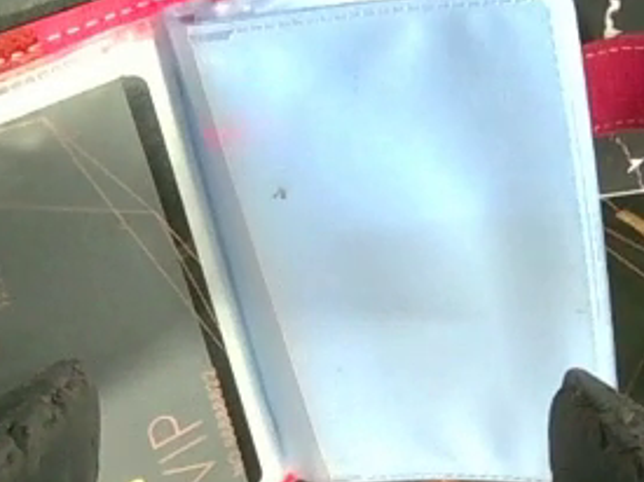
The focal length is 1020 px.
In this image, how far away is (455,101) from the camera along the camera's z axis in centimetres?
14.5

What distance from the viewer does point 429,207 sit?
154mm

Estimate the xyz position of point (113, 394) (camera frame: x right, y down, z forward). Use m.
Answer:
(-0.035, 0.026, 0.170)

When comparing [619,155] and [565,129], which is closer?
[565,129]

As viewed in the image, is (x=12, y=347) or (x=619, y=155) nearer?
(x=12, y=347)

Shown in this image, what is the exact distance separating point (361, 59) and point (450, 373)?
0.055 meters

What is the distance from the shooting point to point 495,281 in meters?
0.157

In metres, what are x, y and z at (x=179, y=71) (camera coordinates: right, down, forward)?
(-0.022, -0.026, 0.156)

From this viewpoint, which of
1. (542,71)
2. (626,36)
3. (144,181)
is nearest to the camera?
(542,71)

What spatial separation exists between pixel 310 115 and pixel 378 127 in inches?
0.42

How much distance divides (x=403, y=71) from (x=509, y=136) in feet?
0.058

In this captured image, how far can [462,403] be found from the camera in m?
0.171

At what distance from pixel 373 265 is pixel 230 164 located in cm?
2.8

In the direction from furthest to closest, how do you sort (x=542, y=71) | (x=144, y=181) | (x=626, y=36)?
1. (x=626, y=36)
2. (x=144, y=181)
3. (x=542, y=71)

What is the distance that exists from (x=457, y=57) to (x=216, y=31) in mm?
37

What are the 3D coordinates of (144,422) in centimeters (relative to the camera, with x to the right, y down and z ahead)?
(-3.1, 3.1, 17.5)

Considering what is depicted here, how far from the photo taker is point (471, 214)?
0.500 feet

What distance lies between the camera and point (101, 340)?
166 mm

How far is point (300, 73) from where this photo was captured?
0.150m

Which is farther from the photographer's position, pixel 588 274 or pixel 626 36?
pixel 626 36

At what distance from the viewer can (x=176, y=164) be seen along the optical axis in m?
0.162

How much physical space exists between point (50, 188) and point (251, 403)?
0.058 m

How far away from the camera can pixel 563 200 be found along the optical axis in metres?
0.147
